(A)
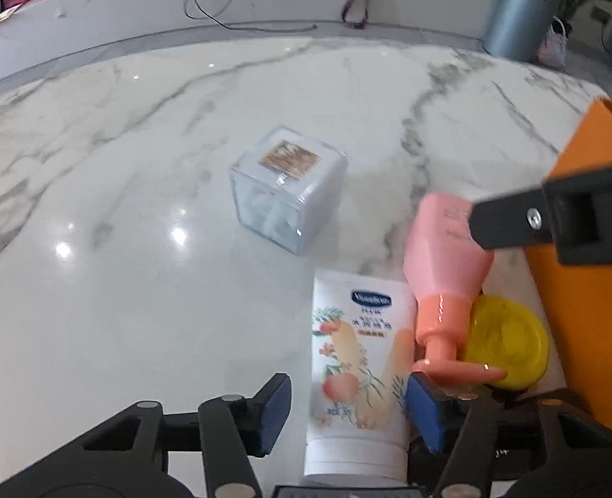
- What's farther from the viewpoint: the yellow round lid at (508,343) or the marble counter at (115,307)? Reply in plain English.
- It's the marble counter.
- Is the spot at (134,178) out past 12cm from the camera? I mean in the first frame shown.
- Yes.
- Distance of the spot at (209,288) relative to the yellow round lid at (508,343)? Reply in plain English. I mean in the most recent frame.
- They're about 16.3cm apart.
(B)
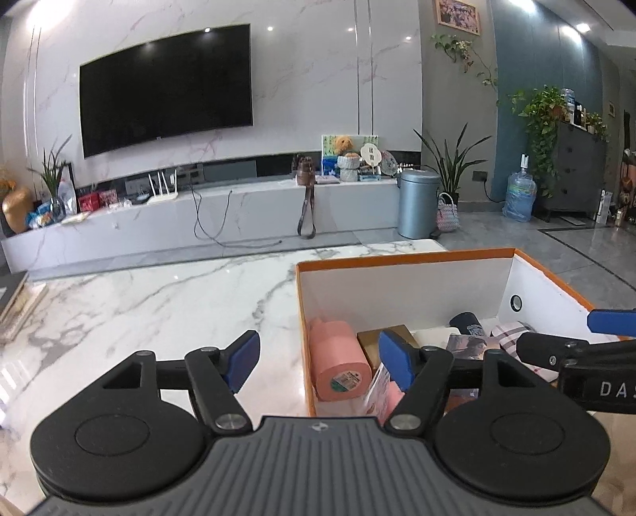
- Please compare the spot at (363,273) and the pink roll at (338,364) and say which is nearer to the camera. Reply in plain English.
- I'd say the pink roll at (338,364).
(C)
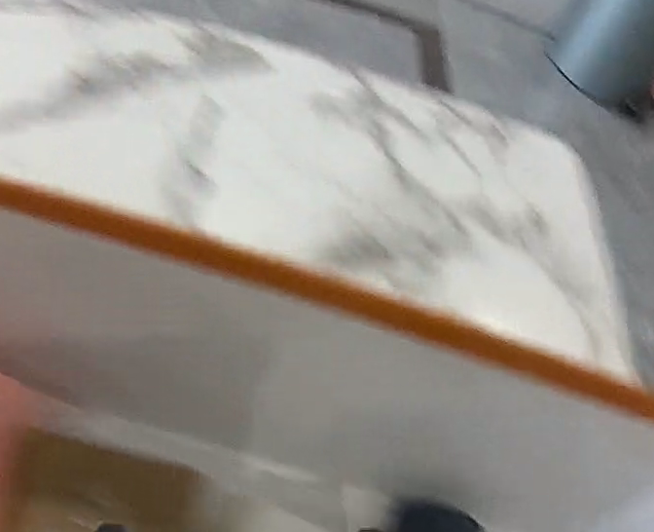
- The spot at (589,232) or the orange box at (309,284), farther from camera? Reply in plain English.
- The spot at (589,232) sits farther back.
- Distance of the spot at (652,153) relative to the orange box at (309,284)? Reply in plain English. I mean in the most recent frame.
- Looks like 151.7cm.
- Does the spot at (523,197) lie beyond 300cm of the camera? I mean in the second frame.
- No.
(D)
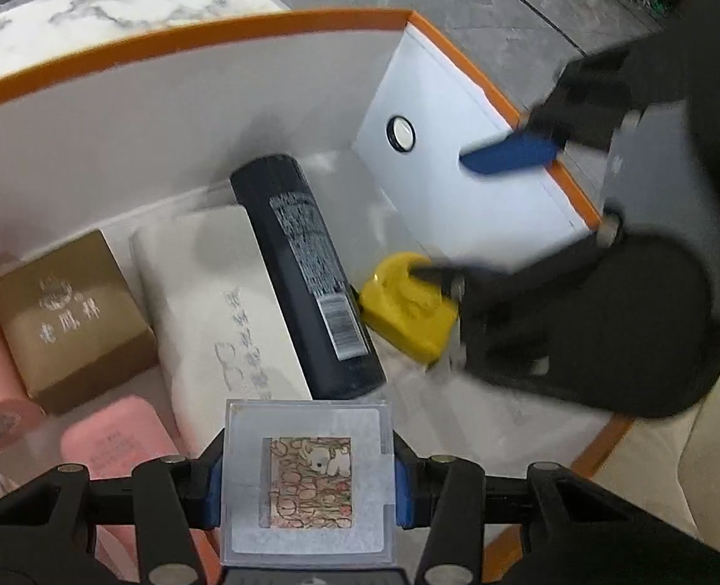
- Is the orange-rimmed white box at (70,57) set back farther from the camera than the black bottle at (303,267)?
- No.
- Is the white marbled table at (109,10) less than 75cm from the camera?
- Yes.
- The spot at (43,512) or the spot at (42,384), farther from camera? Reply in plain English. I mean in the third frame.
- the spot at (42,384)
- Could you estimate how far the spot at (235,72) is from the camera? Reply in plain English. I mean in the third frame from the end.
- It's about 148.1cm away.
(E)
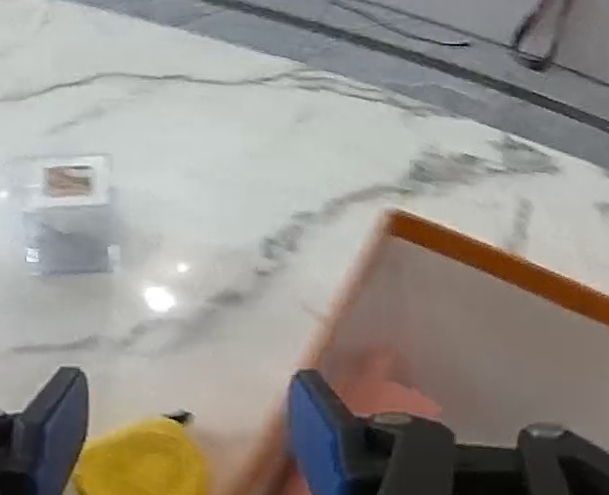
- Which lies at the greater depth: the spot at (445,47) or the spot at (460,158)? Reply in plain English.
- Looks like the spot at (445,47).
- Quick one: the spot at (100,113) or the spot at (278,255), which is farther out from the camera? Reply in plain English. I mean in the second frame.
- The farther one is the spot at (100,113).
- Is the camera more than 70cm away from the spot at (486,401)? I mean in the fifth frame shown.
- No.
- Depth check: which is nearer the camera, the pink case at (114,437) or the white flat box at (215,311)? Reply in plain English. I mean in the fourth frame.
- Should be the pink case.
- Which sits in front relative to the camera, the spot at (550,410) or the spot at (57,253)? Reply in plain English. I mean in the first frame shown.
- The spot at (550,410) is closer.
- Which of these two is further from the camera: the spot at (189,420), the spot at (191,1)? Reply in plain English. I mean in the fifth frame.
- Looks like the spot at (191,1).
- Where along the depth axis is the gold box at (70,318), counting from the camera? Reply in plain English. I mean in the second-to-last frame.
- Its depth is about 16.2cm.
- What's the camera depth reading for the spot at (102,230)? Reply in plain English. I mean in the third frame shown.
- Looks like 20.1cm.
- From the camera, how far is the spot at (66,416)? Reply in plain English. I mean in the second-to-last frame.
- Estimated at 18.0cm.
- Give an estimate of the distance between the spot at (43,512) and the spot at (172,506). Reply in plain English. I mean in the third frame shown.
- Just about 4.2cm.
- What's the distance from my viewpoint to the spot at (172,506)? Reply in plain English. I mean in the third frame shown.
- It's roughly 22.1cm from the lens.
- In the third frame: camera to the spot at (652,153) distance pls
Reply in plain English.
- Estimated at 150.8cm.
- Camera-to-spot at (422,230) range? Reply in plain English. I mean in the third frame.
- Depth: 41.8cm.
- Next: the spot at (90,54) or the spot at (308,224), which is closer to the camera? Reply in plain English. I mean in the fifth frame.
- The spot at (308,224), it seems.
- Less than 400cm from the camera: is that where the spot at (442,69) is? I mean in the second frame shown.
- Yes.
